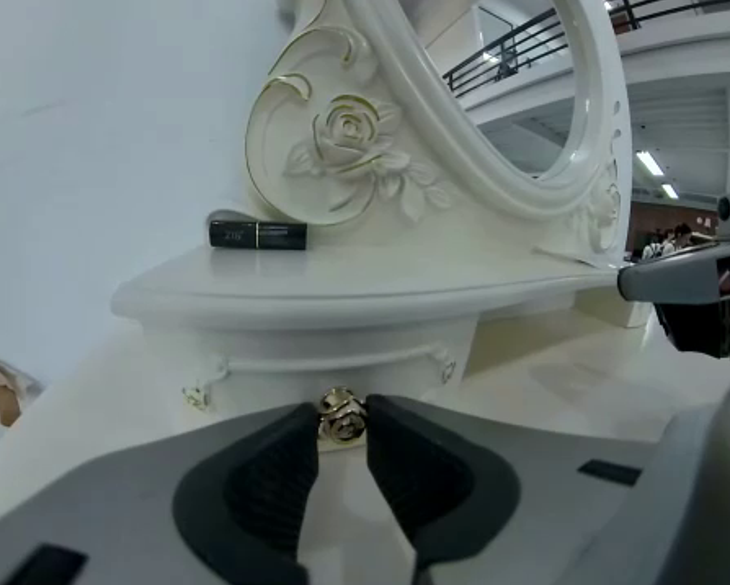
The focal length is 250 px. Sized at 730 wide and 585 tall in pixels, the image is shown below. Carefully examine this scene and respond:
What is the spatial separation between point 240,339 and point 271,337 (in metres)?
0.01

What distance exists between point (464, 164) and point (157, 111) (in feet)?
0.96

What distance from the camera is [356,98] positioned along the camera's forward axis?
0.17m

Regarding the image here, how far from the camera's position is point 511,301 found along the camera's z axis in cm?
12.9

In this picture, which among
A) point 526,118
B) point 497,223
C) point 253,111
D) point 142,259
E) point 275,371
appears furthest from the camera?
point 526,118

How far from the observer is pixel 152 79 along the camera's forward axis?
12.5 cm

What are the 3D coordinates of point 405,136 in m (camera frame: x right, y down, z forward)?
(0.041, -0.145, 0.205)

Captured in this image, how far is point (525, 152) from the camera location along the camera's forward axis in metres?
3.41

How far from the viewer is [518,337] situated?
265 mm

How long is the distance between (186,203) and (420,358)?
21.7 cm

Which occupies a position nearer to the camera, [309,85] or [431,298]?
[431,298]

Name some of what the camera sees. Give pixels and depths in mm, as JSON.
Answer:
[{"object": "small drawer", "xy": [306, 363], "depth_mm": 102}]

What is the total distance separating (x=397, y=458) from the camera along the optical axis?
8.5cm

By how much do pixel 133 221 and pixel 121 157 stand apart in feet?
0.20

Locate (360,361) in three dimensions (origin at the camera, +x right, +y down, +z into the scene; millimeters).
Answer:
(-2, 32, 111)

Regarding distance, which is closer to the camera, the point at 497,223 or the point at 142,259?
the point at 142,259

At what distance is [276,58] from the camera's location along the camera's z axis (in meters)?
0.14

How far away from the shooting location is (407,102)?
18.7 cm
